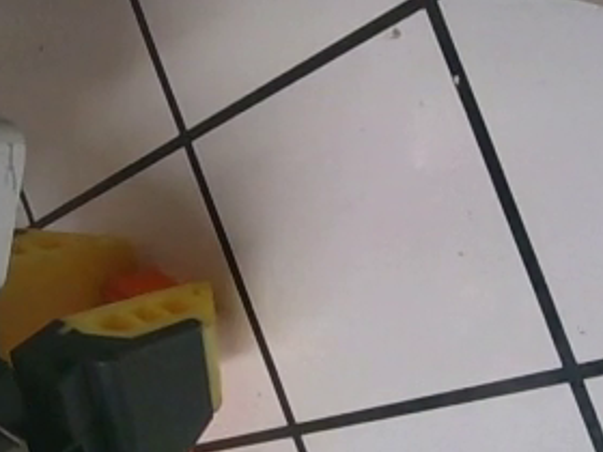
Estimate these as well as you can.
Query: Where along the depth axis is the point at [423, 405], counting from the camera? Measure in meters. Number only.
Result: 0.238
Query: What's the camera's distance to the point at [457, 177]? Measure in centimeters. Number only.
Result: 21.6
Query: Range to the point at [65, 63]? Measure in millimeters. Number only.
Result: 308
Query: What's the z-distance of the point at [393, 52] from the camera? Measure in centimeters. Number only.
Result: 22.0
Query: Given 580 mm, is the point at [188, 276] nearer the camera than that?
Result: yes
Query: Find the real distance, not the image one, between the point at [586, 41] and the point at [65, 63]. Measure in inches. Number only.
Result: 7.6
